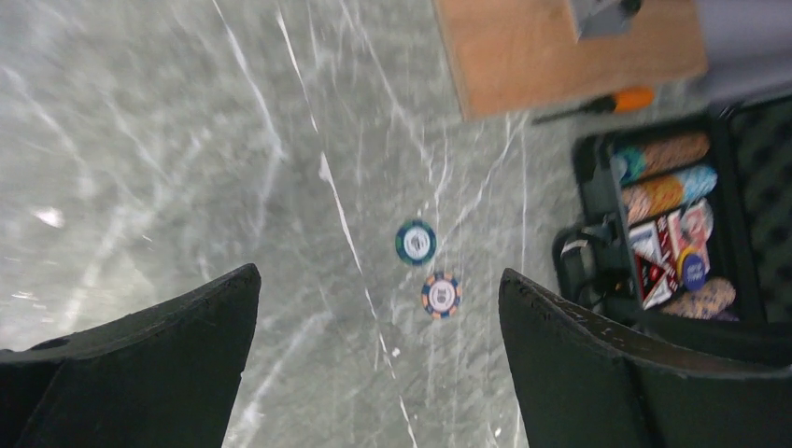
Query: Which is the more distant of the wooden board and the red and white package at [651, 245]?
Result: The red and white package
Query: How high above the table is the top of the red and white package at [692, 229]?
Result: 3.3 cm
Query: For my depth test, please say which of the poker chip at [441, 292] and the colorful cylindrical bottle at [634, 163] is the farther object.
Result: The colorful cylindrical bottle
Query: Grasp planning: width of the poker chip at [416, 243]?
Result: 3.9 cm
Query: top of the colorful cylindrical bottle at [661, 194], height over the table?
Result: 4.6 cm
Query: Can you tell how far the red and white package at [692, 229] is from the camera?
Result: 50.6 cm
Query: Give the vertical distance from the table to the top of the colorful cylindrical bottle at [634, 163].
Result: 4.6 cm
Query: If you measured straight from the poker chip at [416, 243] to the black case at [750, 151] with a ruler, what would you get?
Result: 45.8 cm
